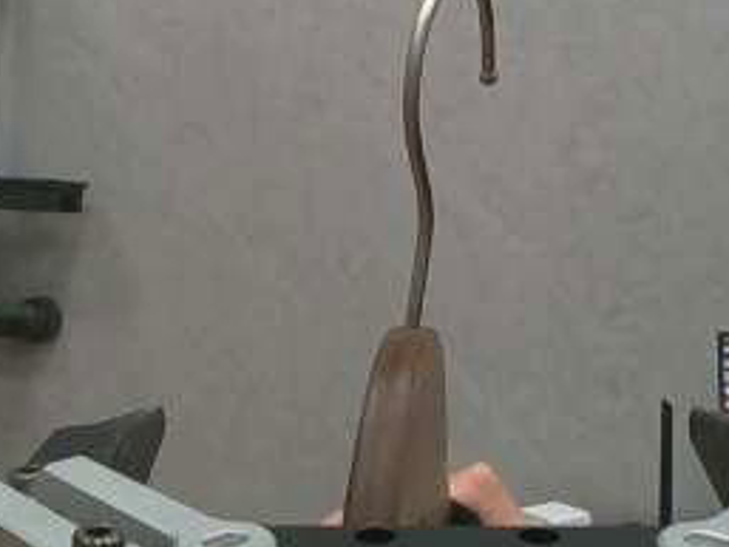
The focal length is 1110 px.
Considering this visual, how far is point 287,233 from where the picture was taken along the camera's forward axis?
4.598 feet

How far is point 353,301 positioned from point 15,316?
0.431 m

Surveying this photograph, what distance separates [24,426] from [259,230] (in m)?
0.406

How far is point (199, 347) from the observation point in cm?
143.0

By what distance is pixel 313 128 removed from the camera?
1.388 m

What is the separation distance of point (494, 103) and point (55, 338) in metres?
0.642

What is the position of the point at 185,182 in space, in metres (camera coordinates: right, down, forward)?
(-0.227, -0.117, 1.420)

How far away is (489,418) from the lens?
1375 millimetres

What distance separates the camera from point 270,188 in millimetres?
1402

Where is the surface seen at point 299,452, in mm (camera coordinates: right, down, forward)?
(-81, 221, 1416)

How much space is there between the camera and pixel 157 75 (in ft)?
4.650

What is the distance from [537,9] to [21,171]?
0.697 meters

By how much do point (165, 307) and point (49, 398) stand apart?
198mm

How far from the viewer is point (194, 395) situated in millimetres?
1433

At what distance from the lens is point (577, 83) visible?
1.331 metres

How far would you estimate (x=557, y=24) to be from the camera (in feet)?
4.364

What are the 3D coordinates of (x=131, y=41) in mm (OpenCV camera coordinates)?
(-300, -301, 1421)

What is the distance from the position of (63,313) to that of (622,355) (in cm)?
71.0
